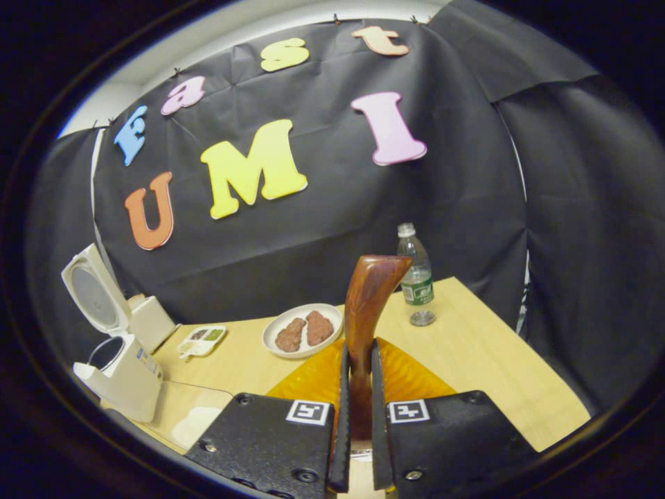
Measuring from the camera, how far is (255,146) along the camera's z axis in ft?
2.13

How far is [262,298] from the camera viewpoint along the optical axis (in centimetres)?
74.9

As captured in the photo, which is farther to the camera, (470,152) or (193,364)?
(470,152)

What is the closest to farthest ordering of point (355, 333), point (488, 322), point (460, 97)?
point (355, 333), point (488, 322), point (460, 97)

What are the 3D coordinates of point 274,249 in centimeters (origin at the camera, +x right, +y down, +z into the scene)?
(-18.6, -0.2, 70.3)

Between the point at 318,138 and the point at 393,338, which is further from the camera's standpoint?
the point at 318,138

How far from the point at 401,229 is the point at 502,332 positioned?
0.29 m

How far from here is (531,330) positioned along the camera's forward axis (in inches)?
24.91

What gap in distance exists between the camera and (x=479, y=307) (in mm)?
392

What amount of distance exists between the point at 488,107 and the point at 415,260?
0.73 meters

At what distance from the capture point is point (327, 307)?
0.57 meters

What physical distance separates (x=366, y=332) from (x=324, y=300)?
0.64 metres

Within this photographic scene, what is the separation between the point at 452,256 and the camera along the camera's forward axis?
671 mm

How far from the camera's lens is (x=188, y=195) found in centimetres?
68.5

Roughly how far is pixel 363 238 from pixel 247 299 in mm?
475

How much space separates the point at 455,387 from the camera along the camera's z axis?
229 mm

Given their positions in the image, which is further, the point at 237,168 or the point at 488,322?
the point at 237,168

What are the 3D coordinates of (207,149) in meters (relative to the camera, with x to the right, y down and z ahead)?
(-0.475, -0.417, 0.656)

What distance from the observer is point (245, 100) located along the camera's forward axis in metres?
0.60

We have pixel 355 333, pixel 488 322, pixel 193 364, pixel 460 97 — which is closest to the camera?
pixel 355 333

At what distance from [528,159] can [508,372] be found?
2.336 feet

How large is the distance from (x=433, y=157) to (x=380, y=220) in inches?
11.44

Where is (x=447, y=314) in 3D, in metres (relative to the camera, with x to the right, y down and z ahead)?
(0.243, 0.158, 0.417)
